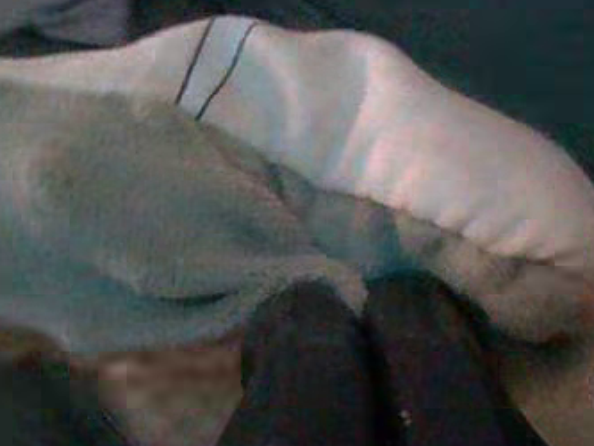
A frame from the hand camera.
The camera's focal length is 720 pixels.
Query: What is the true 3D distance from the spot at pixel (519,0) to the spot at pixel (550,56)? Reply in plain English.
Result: The actual distance between the spot at pixel (519,0) and the spot at pixel (550,56) is close to 45 mm.
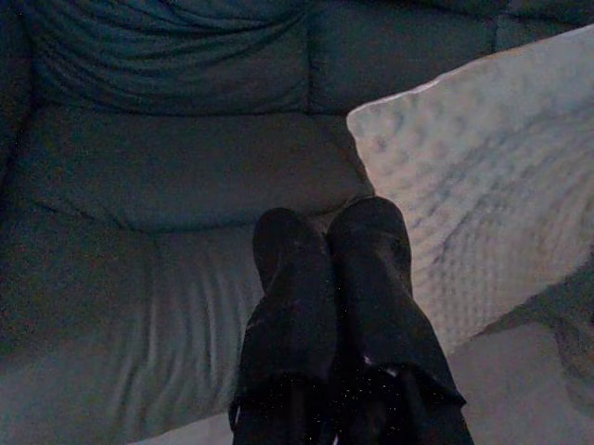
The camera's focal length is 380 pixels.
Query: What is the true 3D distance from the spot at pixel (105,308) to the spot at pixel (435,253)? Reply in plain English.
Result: The actual distance between the spot at pixel (105,308) and the spot at pixel (435,253) is close to 324 mm.
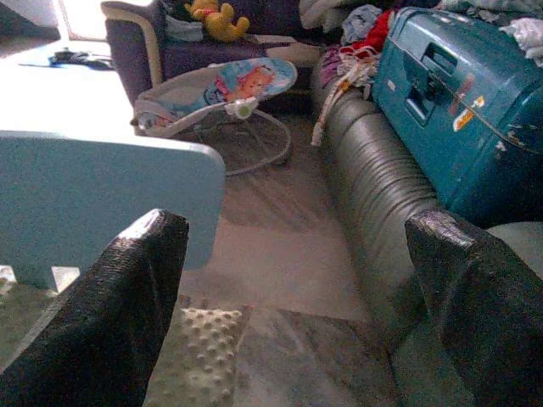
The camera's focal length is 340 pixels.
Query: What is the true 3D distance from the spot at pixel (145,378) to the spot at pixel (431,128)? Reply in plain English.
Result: The actual distance between the spot at pixel (145,378) and the spot at pixel (431,128) is close to 741 mm.
